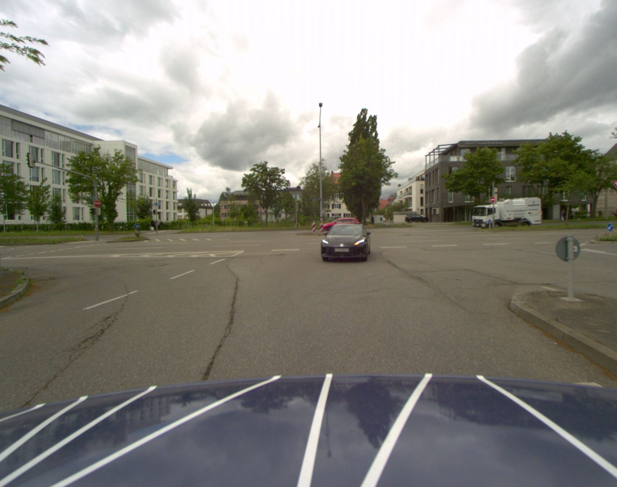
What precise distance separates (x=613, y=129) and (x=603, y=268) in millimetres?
32741

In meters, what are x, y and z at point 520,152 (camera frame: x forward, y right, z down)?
(39.14, 30.50, -13.01)

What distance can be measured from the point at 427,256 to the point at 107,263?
14.0 meters

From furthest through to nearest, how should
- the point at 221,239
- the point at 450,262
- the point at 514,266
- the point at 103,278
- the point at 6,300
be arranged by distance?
the point at 221,239
the point at 103,278
the point at 450,262
the point at 514,266
the point at 6,300

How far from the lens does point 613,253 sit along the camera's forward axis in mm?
9910

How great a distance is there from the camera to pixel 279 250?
17.3 metres

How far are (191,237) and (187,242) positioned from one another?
572cm

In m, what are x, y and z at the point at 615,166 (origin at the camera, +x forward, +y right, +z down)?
(35.13, 40.58, -10.13)

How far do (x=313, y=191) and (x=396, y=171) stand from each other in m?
11.2

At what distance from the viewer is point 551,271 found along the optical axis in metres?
7.37

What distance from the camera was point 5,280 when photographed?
979 centimetres

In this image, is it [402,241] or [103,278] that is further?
[402,241]

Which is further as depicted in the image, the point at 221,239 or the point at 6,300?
the point at 221,239

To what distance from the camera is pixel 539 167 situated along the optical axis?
35.0 metres

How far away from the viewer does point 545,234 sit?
1807 cm

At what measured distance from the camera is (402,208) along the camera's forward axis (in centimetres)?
5838

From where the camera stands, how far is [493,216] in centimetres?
2746

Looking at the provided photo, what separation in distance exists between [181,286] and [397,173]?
34.2 metres

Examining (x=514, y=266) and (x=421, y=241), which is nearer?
(x=514, y=266)

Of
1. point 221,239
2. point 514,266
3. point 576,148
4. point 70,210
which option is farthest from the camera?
point 70,210

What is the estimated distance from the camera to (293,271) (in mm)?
10050

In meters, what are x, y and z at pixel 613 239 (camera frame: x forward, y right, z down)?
(14.03, 15.85, -0.22)

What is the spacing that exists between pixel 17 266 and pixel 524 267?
19.9 metres
